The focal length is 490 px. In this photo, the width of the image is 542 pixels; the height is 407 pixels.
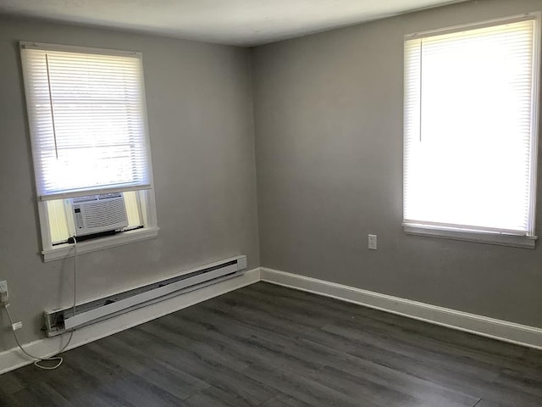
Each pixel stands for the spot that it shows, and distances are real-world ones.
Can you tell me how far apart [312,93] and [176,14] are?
140 cm

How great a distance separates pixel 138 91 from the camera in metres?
3.79

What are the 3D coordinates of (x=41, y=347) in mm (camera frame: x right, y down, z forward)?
(-1570, 984, 3352)

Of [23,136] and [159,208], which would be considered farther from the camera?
[159,208]

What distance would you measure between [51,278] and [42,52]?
1532 millimetres

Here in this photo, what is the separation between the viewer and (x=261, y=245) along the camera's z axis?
4820 millimetres

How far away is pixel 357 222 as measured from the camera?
4020 mm

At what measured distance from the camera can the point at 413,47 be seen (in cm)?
347

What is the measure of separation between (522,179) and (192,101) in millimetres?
2603

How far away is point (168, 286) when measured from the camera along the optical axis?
4008 millimetres

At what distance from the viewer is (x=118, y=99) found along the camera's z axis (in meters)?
3.67

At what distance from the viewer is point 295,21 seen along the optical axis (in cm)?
355

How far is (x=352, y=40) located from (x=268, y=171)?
143cm

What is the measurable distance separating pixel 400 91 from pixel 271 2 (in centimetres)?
119

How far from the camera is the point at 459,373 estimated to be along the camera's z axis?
9.50 ft

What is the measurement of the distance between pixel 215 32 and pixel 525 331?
3088 mm

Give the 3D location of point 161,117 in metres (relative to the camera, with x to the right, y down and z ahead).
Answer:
(-0.89, -0.69, 3.95)

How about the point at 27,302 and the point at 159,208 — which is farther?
the point at 159,208

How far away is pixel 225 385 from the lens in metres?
2.90

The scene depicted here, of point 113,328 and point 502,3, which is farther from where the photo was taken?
point 113,328

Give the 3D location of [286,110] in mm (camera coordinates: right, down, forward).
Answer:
(140, -827, 4363)
